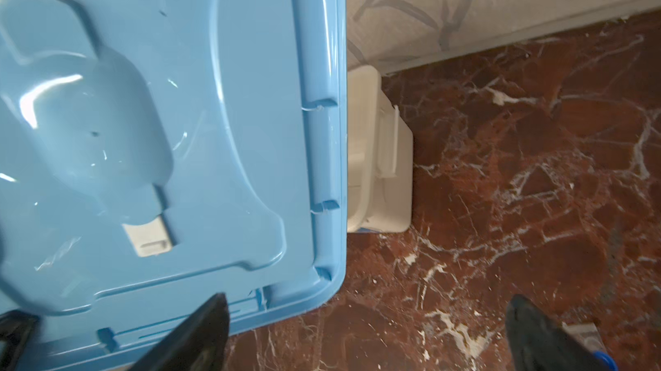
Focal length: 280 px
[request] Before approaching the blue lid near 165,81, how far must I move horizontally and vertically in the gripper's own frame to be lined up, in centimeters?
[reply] Left by 9.2 centimeters / up by 5.5 centimeters
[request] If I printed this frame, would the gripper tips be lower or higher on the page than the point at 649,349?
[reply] Higher
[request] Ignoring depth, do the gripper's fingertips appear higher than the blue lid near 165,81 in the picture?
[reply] No
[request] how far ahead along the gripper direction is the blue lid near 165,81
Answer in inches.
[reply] About 2.8 inches
